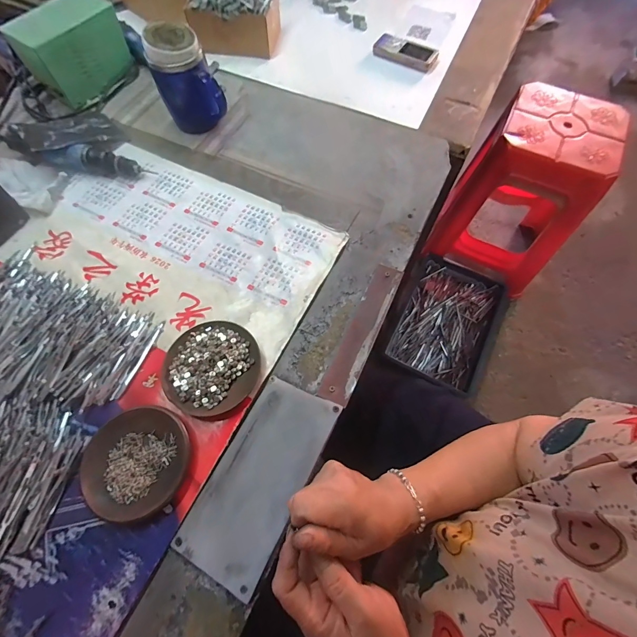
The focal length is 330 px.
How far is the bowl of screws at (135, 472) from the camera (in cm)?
35.7
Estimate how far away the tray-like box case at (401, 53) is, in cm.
66.6
